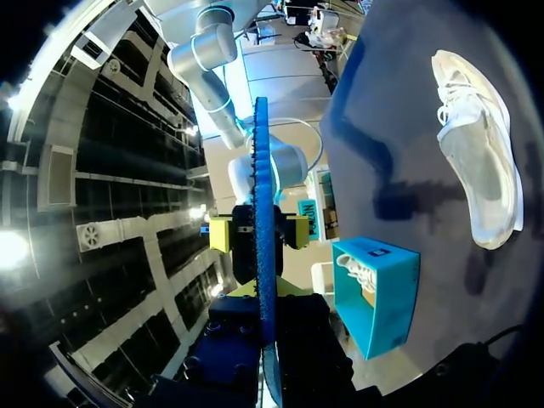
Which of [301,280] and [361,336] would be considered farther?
[301,280]

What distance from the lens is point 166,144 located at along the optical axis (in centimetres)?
485.6

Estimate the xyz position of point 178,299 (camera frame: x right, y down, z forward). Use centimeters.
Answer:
(-294.8, 291.6, 465.7)

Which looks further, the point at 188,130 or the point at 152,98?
the point at 188,130

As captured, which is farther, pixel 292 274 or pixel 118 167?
pixel 118 167

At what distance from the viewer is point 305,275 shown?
2556mm

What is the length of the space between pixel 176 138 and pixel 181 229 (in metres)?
3.174

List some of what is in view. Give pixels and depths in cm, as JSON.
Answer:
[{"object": "insole", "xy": [262, 213], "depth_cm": 7.5}]

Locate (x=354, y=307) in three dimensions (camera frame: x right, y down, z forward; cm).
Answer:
(34.5, 40.9, 60.4)

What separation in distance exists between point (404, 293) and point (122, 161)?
16.843ft

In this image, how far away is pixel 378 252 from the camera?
42.5 cm

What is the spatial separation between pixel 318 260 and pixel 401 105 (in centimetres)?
248.7

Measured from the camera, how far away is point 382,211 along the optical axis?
0.491 meters

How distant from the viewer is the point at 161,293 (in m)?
4.040

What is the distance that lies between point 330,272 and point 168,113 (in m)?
6.400

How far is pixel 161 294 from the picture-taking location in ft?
13.138

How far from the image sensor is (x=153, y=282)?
3830 millimetres

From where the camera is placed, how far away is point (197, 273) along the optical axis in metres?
5.964
